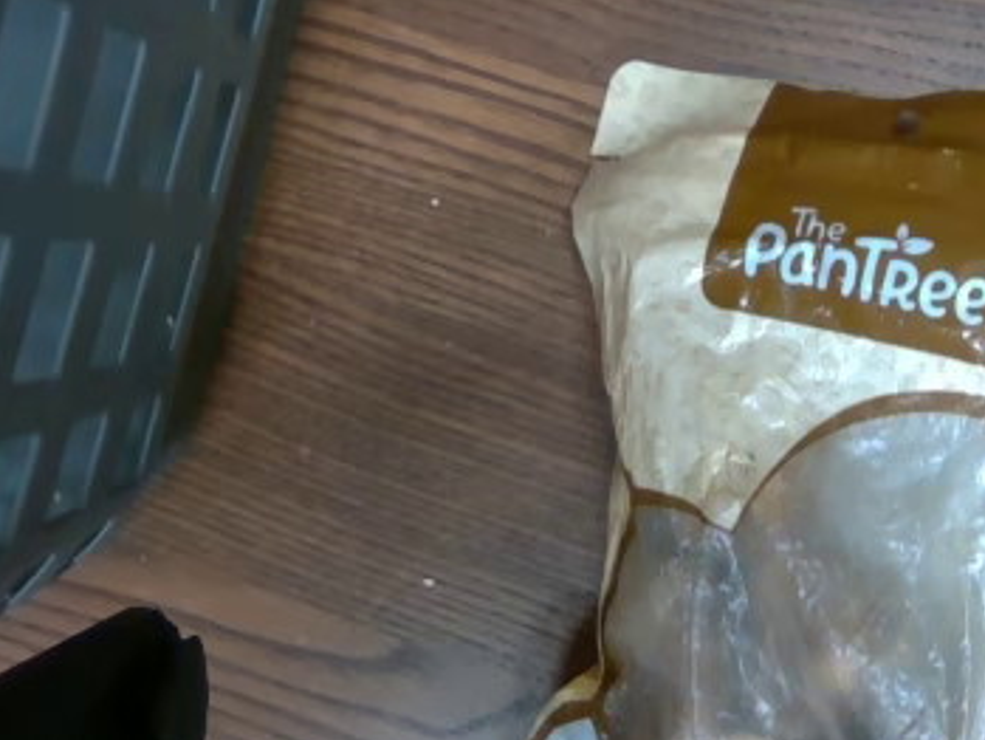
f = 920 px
Which direction, left or right, aligns the end effector with the tan PanTree snack pouch?

right

if the hand moves 5 cm straight ahead, does it still fall short of the tan PanTree snack pouch

yep

